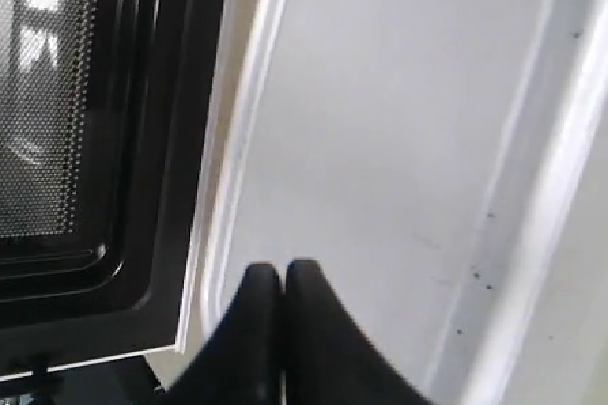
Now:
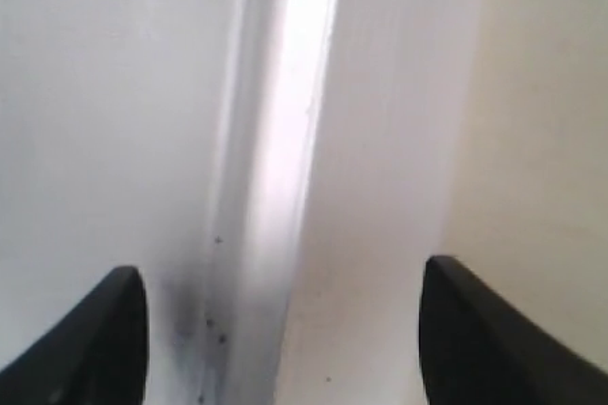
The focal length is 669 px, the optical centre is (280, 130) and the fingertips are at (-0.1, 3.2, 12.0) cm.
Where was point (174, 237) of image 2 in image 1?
[450, 212]
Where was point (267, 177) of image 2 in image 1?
[548, 174]
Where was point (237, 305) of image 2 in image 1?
[507, 265]
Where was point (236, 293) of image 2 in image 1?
[507, 256]
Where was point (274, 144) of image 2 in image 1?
[558, 151]
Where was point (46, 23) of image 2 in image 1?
[335, 41]
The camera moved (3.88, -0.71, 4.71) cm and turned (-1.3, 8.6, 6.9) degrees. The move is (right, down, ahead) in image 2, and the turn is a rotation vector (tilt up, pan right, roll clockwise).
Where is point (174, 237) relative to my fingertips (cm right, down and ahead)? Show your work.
In image 1: (450, 212)
Lens distortion: small
Without the rotation = (450, 212) rotated by (1.3, -8.6, -6.9) degrees = (354, 180)
Shift in x = 354 - 174 = 180 px
Pixels from centre = 354 - 280 = 74 px
Depth = (focal length * move right - pixels from centre * move ahead) / shift = (669 * 3.88 - 74 * 4.71) / 180 = (2595.72 - 348.54) / 180 = 2247.18 / 180 = 12.5 cm
Right of the camera = (x - centre x) * depth / focal length = (174 - 280) * 12.5 / 669 = -2.0 cm
Down from the camera = (y - centre y) * depth / focal length = (237 - 130) * 12.5 / 669 = 2.0 cm
From the fingertips = (right, down, depth) - fingertips = (-2.0, 2.0, 12.5) - (-0.1, 3.2, 12.0) = (-1.9, -1.2, 0.5) cm
Between the fingers? maybe
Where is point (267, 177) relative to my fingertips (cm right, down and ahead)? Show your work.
In image 1: (548, 174)
Lens distortion: small
Without the rotation = (548, 174) rotated by (1.3, -8.6, -6.9) degrees = (440, 132)
Shift in x = 440 - 267 = 173 px
Pixels from centre = 440 - 280 = 160 px
Depth = (focal length * move right - pixels from centre * move ahead) / shift = (669 * 3.88 - 160 * 4.71) / 173 = (2595.72 - 753.6) / 173 = 1842.12 / 173 = 10.6 cm
Right of the camera = (x - centre x) * depth / focal length = (267 - 280) * 10.6 / 669 = -0.2 cm
Down from the camera = (y - centre y) * depth / focal length = (177 - 130) * 10.6 / 669 = 0.7 cm
From the fingertips = (right, down, depth) - fingertips = (-0.2, 0.7, 10.6) - (-0.1, 3.2, 12.0) = (-0.1, -2.5, -1.4) cm
Between the fingers? no
